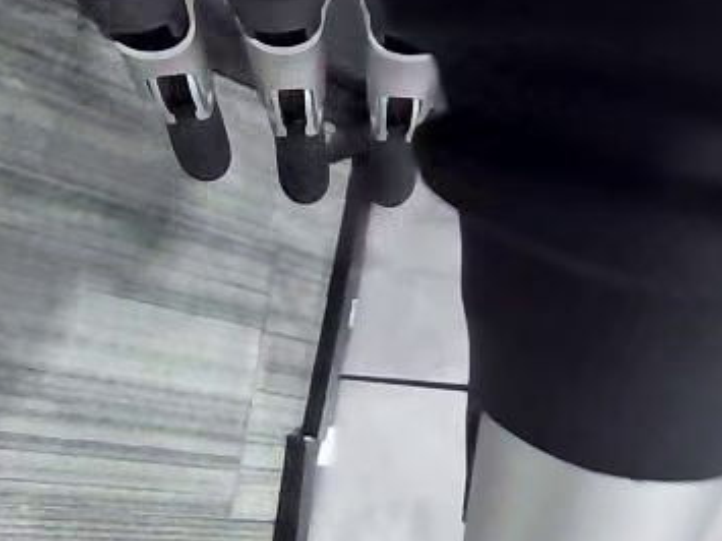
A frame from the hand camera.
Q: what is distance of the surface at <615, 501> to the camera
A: about 2.6 in
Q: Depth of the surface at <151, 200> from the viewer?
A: about 25.3 in
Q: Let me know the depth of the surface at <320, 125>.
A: about 6.6 in
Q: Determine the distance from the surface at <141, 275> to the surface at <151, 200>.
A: about 3.0 in
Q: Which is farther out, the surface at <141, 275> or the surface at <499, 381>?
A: the surface at <141, 275>
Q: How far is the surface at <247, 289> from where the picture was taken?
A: about 27.0 in
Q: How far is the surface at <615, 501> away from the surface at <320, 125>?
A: about 5.1 in
